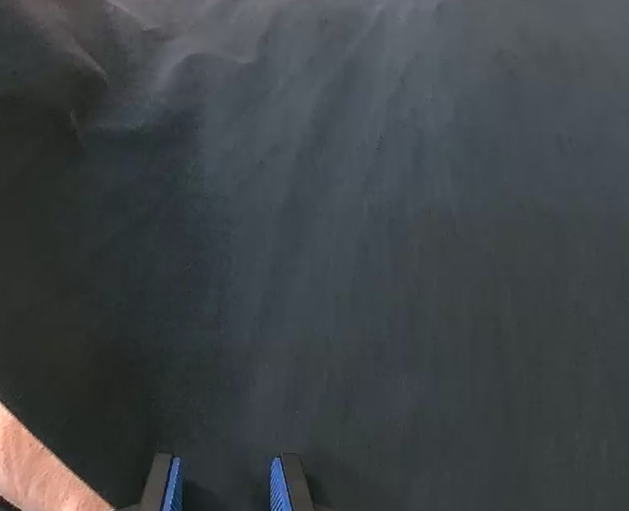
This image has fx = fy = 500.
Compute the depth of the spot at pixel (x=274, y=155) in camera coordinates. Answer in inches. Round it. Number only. 7
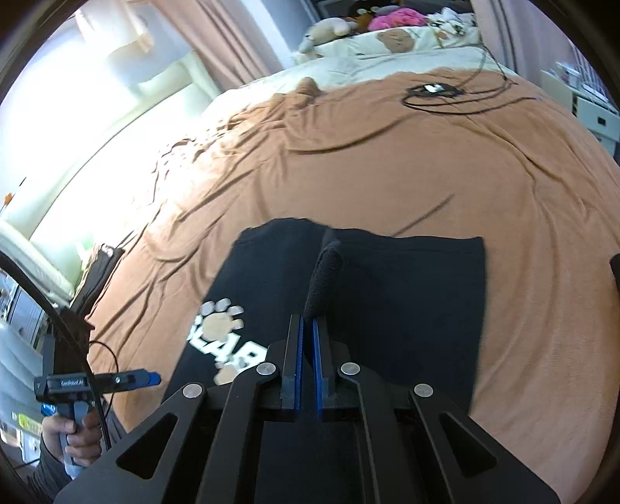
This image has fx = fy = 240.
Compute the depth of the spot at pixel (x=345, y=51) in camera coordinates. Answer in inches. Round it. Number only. 42
